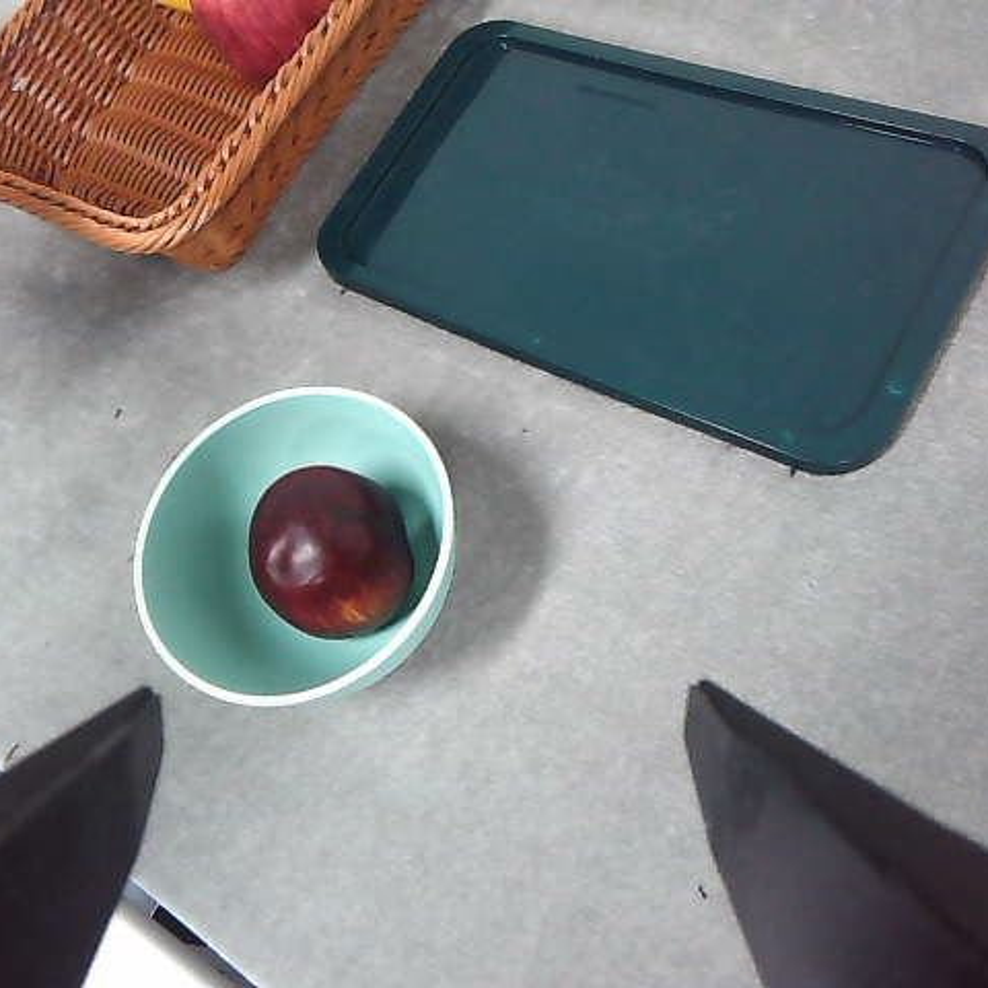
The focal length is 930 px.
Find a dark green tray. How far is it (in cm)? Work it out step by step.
Position in the image: (674, 227)
Edge pixels: (404, 108), (956, 323)
Size in pixels = sqrt((956 - 404)**2 + (323 - 108)**2) = 592 px
Actual size ~ 27.1 cm
Depth = focal length * actual size / size in pixels = 930 * 27.1 / 592 = 42.6 cm
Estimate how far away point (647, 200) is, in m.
0.41
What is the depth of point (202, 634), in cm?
33.8
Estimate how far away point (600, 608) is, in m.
0.34
